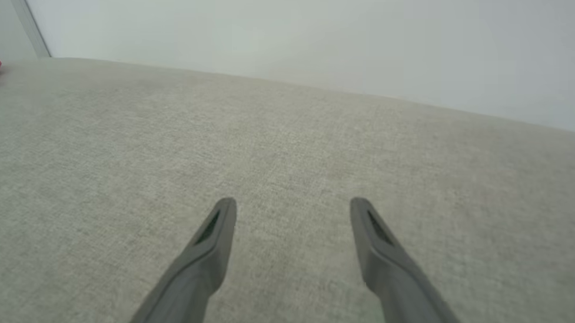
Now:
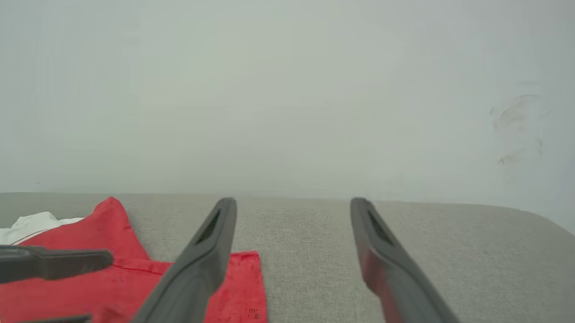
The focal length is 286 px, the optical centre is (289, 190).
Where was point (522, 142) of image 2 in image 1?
out of view
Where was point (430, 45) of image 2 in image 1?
out of view
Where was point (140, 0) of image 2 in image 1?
out of view
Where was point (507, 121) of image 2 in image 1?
out of view
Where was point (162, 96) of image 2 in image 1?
out of view
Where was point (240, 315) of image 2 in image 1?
hidden
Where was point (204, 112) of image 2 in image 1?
out of view
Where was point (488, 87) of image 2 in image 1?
out of view
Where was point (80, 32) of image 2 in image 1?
out of view
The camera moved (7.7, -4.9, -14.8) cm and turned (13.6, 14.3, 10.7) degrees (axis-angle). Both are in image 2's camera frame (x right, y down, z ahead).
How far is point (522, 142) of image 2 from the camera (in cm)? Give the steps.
Same point in image 1: out of view, so can't triangulate
Estimated depth ≈ 54.9 cm
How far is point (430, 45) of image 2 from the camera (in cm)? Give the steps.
Same point in image 1: out of view, so can't triangulate
Estimated depth ≈ 50.0 cm
